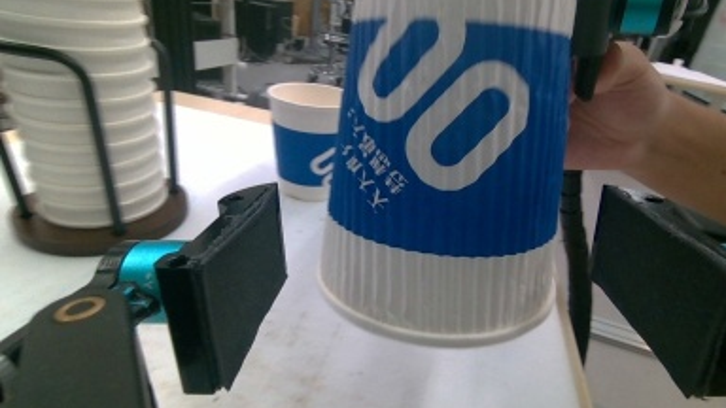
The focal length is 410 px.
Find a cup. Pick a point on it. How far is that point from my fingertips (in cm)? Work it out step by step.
Where the fingertips would meet: pixel (436, 230), depth ≈ 11.4 cm
Cup: pixel (311, 144), depth ≈ 34.6 cm
Forward = object depth − fingertip depth = 34.6 − 11.4 = 23.2 cm
Right of the fingertips ≈ -8.5 cm
Down from the fingertips ≈ -5.7 cm
Distance = √(forward² + right² + down²) = √(23.2² + (-8.5)² + (-5.7)²) = 25.4 cm
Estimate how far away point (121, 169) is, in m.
0.267
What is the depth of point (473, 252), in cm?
9.6
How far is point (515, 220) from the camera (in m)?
0.097
